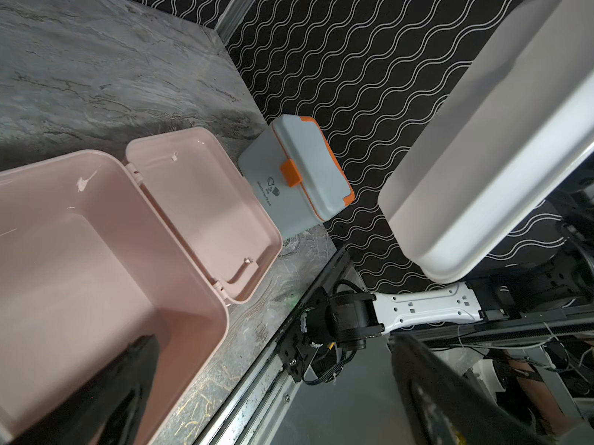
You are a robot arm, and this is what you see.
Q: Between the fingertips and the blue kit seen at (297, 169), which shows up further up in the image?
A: the blue kit seen at (297, 169)
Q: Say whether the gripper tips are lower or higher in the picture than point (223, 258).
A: lower
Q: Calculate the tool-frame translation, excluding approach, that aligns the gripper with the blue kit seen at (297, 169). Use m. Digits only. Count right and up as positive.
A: [0.039, -0.060]
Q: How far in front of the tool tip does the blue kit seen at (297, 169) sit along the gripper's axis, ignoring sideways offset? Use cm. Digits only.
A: 39.4
